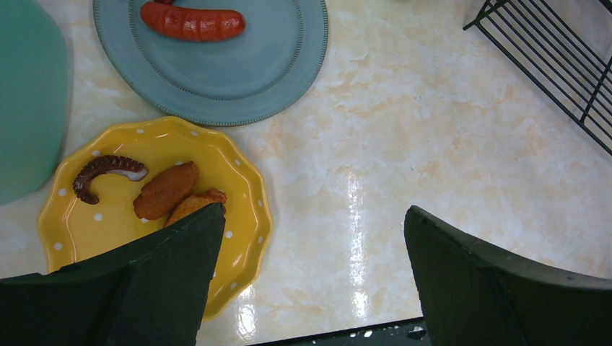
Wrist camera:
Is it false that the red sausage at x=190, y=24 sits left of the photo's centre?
No.

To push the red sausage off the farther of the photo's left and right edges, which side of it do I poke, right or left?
Left.

